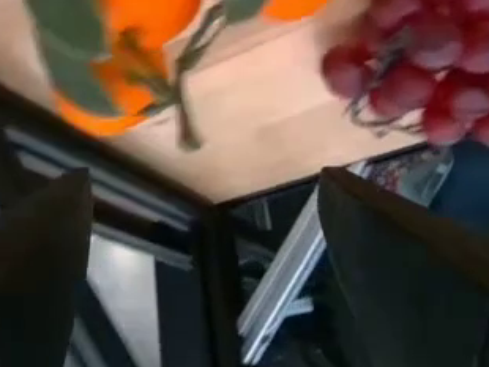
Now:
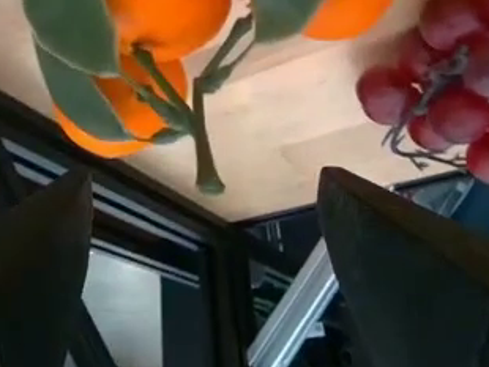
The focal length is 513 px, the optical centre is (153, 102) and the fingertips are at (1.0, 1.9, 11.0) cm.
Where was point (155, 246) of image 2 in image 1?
[149, 229]
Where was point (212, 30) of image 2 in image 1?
[188, 19]
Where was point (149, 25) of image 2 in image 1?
[133, 18]
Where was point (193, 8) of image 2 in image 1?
[170, 1]
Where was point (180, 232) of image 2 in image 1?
[172, 213]
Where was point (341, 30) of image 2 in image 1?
[296, 12]
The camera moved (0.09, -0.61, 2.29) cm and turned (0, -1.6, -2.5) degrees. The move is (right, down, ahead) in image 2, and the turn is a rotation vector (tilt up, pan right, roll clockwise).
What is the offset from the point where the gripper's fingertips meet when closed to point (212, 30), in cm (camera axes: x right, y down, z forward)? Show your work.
In image 1: (188, 19)
Lens distortion: small
With the camera's turn undone = (188, 19) rotated by (0, 1.6, 2.5) degrees = (206, 21)
Disparity in y = 21 - 30 = -9 px, too small to triangulate
Estimated depth ≈ 12.8 cm
Right of the camera = (x - centre x) * depth / focal length = (212 - 153) * 12.8 / 513 = 1.5 cm
Down from the camera = (y - centre y) * depth / focal length = (30 - 102) * 12.8 / 513 = -1.8 cm
Offset = (right, down, depth) - fingertips = (1.5, -1.8, 12.8) - (1.0, 1.9, 11.0) = (0.5, -3.7, 1.8) cm
Is that point where the fingertips would close? no
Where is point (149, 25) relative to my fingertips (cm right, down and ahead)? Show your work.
In image 1: (133, 18)
Lens distortion: small
With the camera's turn undone = (133, 18) rotated by (0, 1.6, 2.5) degrees = (151, 18)
Disparity in y = 18 - 25 = -7 px, too small to triangulate
Estimated depth ≈ 12.4 cm
Right of the camera = (x - centre x) * depth / focal length = (149 - 153) * 12.4 / 513 = -0.1 cm
Down from the camera = (y - centre y) * depth / focal length = (25 - 102) * 12.4 / 513 = -1.9 cm
Offset = (right, down, depth) - fingertips = (-0.1, -1.9, 12.4) - (1.0, 1.9, 11.0) = (-1.1, -3.8, 1.4) cm
Is that point where the fingertips would close? no
